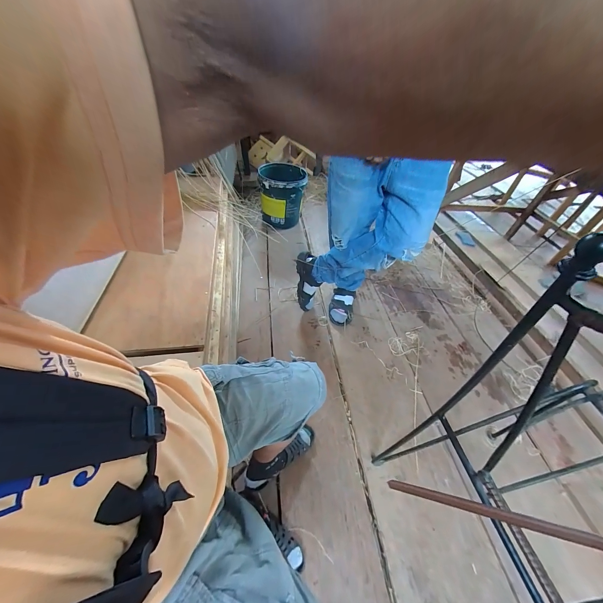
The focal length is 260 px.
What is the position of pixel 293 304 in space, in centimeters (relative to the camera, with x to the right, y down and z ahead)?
(-3.7, 1.5, 127.3)

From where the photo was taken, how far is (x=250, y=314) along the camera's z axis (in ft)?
4.014

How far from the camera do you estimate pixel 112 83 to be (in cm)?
8.0

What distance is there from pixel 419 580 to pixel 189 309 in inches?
37.83

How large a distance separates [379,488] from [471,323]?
896 mm

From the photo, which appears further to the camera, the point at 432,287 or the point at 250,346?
the point at 432,287

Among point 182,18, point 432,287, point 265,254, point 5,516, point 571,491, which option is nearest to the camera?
point 182,18

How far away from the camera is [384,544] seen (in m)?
0.708

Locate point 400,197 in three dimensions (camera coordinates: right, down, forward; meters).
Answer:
(0.305, -0.322, 0.796)

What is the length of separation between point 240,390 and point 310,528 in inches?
20.11

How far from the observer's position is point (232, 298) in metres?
1.086

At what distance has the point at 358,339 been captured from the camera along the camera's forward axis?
1.162 m

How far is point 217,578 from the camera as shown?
14.36 inches

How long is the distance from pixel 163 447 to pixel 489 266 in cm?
207.6

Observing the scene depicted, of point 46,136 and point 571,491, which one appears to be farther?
point 571,491

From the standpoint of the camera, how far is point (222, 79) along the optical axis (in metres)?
0.089

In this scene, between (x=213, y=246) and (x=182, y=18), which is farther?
(x=213, y=246)

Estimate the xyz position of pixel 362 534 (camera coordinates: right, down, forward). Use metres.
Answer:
(0.169, 0.642, 0.711)

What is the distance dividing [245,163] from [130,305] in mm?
2241

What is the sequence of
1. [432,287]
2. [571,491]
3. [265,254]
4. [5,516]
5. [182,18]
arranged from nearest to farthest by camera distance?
[182,18]
[5,516]
[571,491]
[432,287]
[265,254]

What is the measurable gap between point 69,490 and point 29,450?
0.046 meters

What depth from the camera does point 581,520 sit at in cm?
75.2

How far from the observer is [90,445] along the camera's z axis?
181mm
